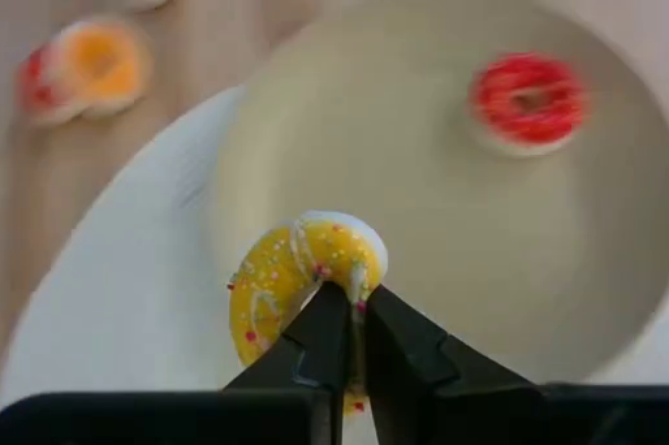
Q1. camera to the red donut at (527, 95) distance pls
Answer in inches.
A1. Depth: 7.3 inches.

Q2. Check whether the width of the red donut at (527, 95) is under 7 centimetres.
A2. yes

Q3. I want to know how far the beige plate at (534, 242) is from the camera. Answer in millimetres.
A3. I'd say 184 millimetres.

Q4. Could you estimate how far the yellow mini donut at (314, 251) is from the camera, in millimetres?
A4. The depth is 102 millimetres.

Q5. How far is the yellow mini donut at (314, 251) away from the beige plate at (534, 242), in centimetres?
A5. ~12.5 centimetres

